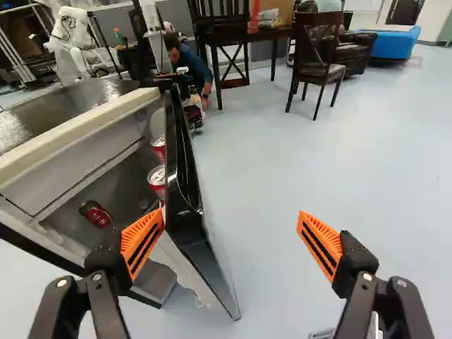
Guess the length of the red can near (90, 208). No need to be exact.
11 cm
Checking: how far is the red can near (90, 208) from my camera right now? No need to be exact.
56 cm
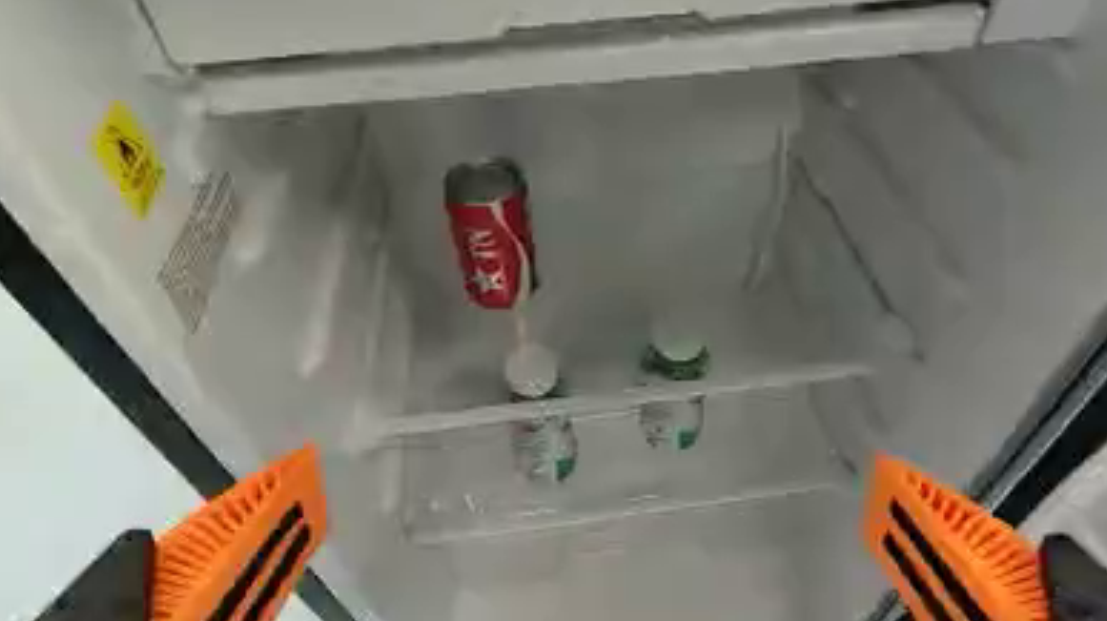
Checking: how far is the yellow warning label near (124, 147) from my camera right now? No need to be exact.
24 cm
